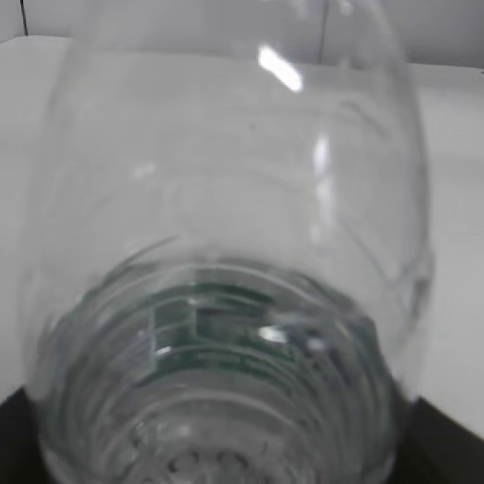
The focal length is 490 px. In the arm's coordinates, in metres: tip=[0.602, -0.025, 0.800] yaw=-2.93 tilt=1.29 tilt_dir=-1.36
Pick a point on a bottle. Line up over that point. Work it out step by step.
Bottle: at (271, 175)
Going straight down, the gripper lands at: (205, 468)
Offset right in the image ≈ 0.042 m
Offset up in the image ≈ 0.192 m
Image right, in the arm's axes = (cos(yaw), sin(yaw)) = (cos(-2.93), sin(-2.93)) = (-0.978, -0.210)
Image up, in the arm's axes = (-sin(yaw), cos(yaw)) = (0.210, -0.978)
Move = offset right · image right + offset up · image up = 0.042 · (-0.978, -0.210) + 0.192 · (0.210, -0.978) = (-0.001, -0.197) m
Target = tip + move = (0.602, -0.025) + (-0.001, -0.197) = (0.601, -0.222) m
Length of the move = √((-0.001)² + (-0.197)²) = 0.197 m
Lined up before moving (within 0.02 m)? 0.197 ≥ 0.02, so no
